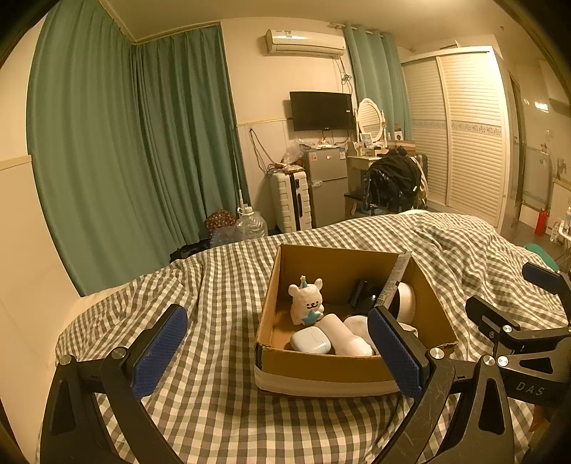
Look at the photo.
Prompt: Depth of the cardboard box near (317,371) from the viewer, in m?
Response: 0.174 m

Prompt: Estimate the true distance between the cardboard box near (317,371) and the spot at pixel (303,400). Report lengths in m.
Response: 0.083 m

Prompt: How far does the camera sit from the white case near (310,341), in m?
Response: 0.270 m

Prompt: closer one? the spot at pixel (332,379) / the spot at pixel (187,400)
Response: The spot at pixel (332,379)

Prompt: When you look at this photo, can you tell me which of the two, the spot at pixel (325,403) or the spot at pixel (253,296), is positioned farther away from the camera that took it?
Response: The spot at pixel (253,296)

Prompt: Work out how far the spot at pixel (303,400) is from the camera's viewpoint. Report lengths in m.
Response: 0.215 m

